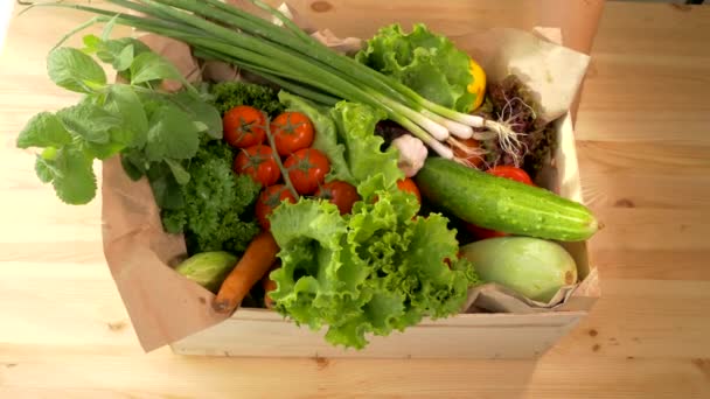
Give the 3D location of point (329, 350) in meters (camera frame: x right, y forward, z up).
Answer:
(-0.03, 0.91, -0.20)

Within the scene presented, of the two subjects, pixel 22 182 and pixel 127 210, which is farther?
pixel 22 182

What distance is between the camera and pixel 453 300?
0.78m

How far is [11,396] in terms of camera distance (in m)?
0.89

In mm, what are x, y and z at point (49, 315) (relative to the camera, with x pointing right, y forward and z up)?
(-425, 949, -162)

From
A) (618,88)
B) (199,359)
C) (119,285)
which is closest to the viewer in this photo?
(119,285)

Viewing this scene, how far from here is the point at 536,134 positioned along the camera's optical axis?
1011mm

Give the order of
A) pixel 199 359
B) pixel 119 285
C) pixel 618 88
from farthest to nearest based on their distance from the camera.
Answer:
pixel 618 88, pixel 199 359, pixel 119 285

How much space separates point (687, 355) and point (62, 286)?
896 mm

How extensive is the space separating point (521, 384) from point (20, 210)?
0.78 m

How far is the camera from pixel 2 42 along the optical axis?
120 cm

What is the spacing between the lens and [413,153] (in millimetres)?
955

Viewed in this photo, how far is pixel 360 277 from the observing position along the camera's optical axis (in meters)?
0.74

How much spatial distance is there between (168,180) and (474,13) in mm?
706

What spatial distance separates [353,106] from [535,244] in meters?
0.30

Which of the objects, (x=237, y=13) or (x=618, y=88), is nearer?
(x=237, y=13)

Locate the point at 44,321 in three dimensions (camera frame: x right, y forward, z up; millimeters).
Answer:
(-429, 945, -169)

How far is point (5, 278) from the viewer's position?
3.19 ft

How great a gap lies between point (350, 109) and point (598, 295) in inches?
15.3

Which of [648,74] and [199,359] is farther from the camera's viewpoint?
[648,74]

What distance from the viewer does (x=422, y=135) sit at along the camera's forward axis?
3.22 feet

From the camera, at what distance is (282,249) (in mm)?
815

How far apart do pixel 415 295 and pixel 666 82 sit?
75 cm
